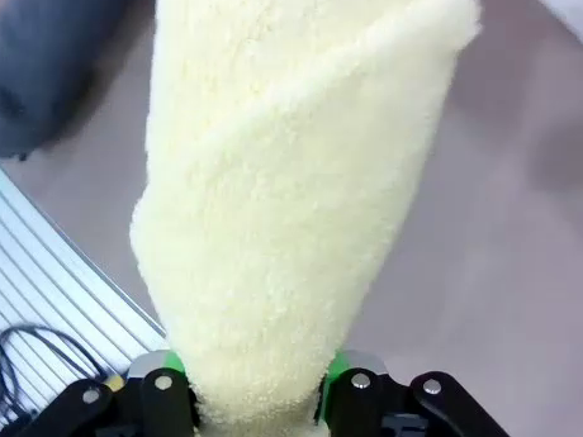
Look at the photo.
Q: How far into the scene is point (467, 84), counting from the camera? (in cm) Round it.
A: 23 centimetres
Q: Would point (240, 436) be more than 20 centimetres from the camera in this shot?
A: no
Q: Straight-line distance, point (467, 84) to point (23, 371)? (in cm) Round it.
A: 63 centimetres
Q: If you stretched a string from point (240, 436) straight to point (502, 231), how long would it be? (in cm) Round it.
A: 19 centimetres
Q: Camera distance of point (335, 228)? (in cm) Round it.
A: 10 centimetres
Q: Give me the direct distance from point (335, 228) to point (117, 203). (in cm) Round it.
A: 23 centimetres
